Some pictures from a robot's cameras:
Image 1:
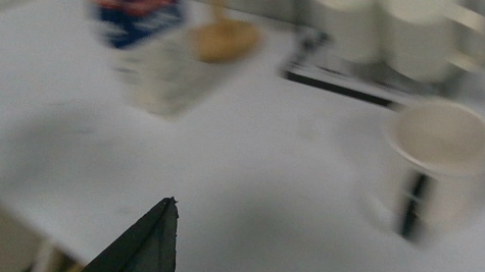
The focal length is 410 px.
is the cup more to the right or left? right
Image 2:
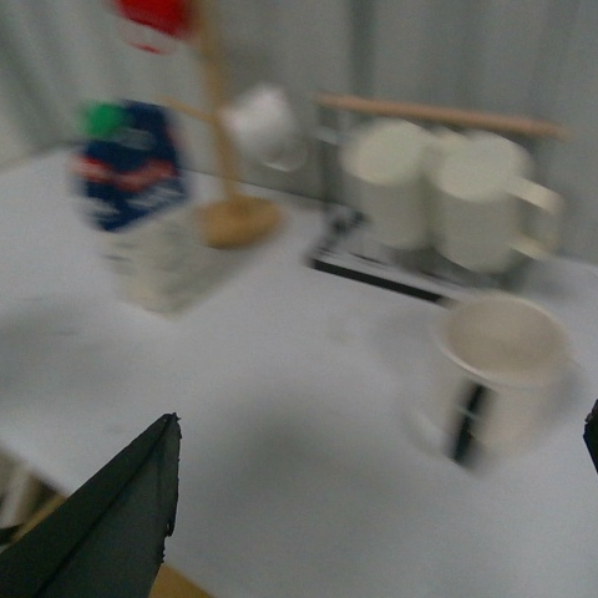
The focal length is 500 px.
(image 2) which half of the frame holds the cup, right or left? right
